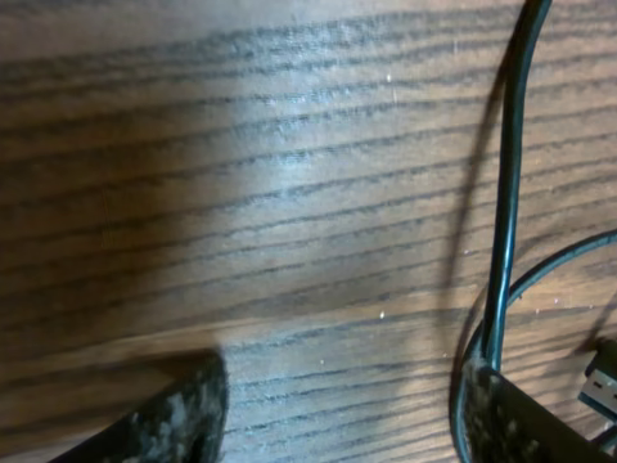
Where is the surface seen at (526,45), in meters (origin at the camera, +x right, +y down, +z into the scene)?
(0.054, -0.046, 0.099)

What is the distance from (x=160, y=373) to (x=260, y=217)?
0.134 ft

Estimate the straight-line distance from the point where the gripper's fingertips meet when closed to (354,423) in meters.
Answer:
0.027

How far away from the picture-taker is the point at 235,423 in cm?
10.3

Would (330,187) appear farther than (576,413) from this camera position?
No

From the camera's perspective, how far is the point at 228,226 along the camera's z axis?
0.092m

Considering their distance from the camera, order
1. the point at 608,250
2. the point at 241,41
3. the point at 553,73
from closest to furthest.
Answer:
1. the point at 241,41
2. the point at 553,73
3. the point at 608,250

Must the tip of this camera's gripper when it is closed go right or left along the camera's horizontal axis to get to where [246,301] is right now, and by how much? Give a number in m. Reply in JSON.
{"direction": "left", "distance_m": 0.023}

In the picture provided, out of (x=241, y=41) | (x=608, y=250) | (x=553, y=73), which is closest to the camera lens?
(x=241, y=41)

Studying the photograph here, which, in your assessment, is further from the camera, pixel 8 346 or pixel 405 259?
pixel 405 259

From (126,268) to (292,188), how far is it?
3.8cm

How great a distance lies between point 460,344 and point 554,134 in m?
0.065

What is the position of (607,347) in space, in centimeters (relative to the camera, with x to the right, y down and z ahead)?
(10.0, 3.9, 13.0)

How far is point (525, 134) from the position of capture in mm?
107

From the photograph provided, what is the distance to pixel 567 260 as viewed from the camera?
0.123 metres

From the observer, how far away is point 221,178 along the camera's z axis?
3.51 inches

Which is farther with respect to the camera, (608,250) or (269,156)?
(608,250)

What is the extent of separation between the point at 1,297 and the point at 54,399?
24mm

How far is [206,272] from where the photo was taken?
93mm

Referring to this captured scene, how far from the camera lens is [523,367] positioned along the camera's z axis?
0.128 meters

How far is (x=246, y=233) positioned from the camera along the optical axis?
0.093 meters

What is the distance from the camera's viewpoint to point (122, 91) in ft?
0.265

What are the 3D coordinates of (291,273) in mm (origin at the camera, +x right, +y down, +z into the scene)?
(-4, 10, 98)

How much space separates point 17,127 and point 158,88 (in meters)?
0.025

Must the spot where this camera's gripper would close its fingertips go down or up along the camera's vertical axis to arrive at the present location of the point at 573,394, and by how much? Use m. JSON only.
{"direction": "down", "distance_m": 0.024}

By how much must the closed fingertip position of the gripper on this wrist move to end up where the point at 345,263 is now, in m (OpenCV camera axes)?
(0.000, -0.026, 0.007)

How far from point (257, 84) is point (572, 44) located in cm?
8.6
